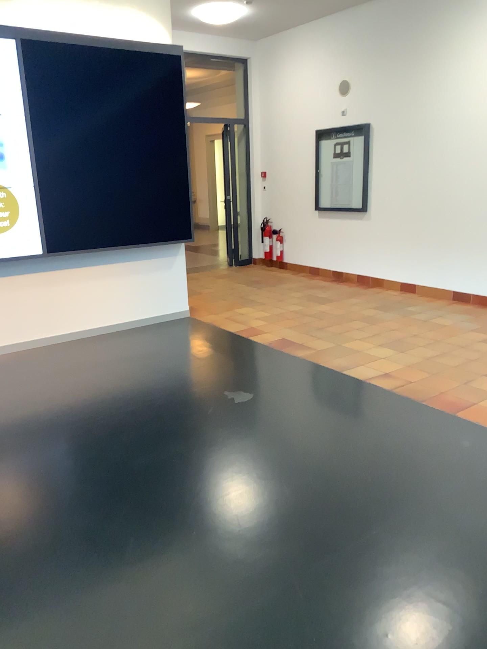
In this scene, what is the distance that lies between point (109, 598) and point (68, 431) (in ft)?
4.94

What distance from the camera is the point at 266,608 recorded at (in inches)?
76.6

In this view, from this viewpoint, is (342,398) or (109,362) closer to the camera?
(342,398)

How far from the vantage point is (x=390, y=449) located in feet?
9.92

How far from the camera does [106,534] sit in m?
2.37

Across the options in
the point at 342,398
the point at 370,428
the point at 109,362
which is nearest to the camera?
the point at 370,428

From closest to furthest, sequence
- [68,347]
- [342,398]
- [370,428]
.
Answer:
[370,428]
[342,398]
[68,347]

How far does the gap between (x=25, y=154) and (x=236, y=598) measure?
4.04 m

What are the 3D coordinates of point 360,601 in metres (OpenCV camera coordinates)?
(0.43, 1.03, 1.97)

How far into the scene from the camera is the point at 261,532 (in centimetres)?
235

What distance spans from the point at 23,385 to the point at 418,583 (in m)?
3.15

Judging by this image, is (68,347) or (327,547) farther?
(68,347)

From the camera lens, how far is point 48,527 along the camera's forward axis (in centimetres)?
243

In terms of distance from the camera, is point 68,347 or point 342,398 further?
point 68,347

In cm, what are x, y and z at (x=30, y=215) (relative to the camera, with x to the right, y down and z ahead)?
(-186, -90, 473)

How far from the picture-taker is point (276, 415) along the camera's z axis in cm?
349

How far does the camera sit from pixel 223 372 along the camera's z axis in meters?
4.24

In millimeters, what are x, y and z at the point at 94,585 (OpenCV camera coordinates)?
(-572, 1033, 2074)

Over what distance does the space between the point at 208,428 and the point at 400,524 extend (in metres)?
1.34

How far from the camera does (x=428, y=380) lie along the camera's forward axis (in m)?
4.00

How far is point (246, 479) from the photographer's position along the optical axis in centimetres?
278

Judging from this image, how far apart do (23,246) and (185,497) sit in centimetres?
300

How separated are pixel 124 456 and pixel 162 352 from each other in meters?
1.73
